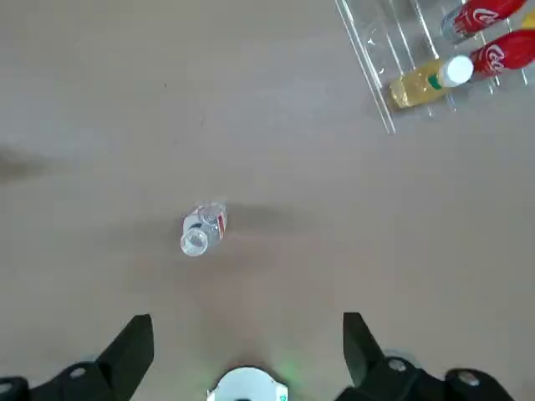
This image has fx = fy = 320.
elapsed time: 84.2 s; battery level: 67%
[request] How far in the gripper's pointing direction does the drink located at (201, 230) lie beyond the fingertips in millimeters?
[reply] The drink located at (201, 230) is 351 millimetres ahead.
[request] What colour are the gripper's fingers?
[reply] Black.
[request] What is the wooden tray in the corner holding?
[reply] The tray is clear, not wooden; it holds small bottles.
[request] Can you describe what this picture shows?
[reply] Two black gripper fingers reach over a plain pale surface with a small clear bottle on it, a rounded white object at the bottom edge, and a clear tray of small drink bottles in the top right corner.
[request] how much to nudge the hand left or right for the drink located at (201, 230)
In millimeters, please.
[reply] 99 millimetres left or so.
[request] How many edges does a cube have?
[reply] Twelve edges.
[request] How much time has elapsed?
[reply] The elapsed time is 84.2 seconds.
